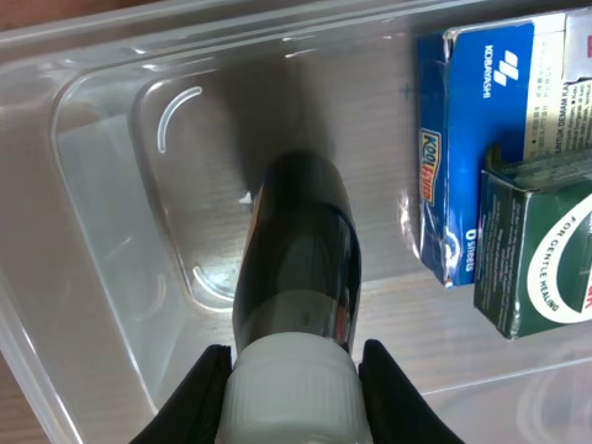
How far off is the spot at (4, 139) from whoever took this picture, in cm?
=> 15.8
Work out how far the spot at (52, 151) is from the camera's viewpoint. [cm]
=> 16.1
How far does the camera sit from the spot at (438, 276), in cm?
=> 18.0
